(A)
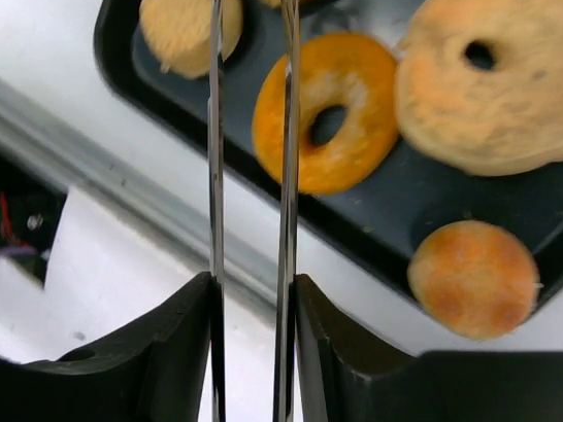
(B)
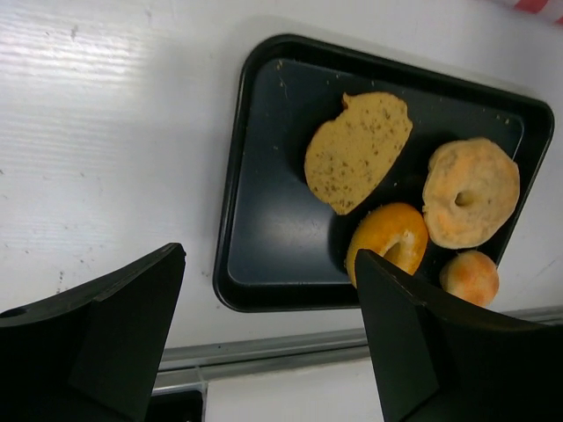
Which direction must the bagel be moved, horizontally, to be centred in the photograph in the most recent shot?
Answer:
Left
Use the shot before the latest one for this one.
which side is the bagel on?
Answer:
Left
